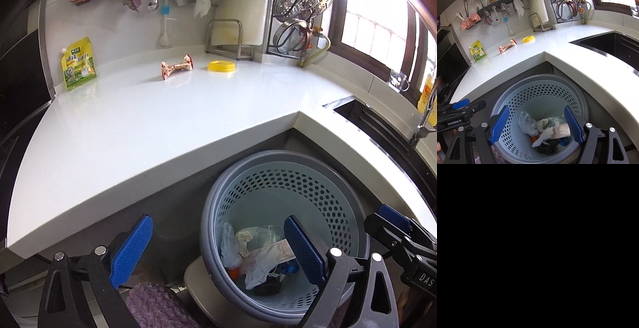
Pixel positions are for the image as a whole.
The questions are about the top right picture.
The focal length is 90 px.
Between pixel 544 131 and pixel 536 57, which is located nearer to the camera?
pixel 536 57

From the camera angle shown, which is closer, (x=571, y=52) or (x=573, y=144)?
(x=573, y=144)

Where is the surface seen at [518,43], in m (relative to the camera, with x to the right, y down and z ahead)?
(-0.119, -0.231, 0.491)

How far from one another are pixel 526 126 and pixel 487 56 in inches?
22.76

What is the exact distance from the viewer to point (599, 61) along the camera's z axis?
6.02 inches

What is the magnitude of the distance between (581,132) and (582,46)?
0.241m

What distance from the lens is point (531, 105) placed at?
1.170 feet

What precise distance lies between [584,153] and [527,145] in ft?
1.096

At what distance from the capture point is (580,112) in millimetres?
174

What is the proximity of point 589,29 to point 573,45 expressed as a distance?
0.305 metres

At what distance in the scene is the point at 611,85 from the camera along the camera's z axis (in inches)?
4.05

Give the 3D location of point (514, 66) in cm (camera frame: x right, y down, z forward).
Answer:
(-7.2, -4.7, 26.0)

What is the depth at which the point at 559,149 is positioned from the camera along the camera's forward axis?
27.7cm

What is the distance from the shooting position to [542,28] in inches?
21.66

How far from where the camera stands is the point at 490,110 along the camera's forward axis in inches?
11.96

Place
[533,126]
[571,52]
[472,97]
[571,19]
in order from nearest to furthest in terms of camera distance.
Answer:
[571,52] → [472,97] → [533,126] → [571,19]

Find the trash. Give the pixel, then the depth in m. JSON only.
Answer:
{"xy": [548, 133], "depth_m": 0.296}

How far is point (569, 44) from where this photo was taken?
260 millimetres

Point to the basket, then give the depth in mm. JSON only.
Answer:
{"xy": [540, 83], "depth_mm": 298}
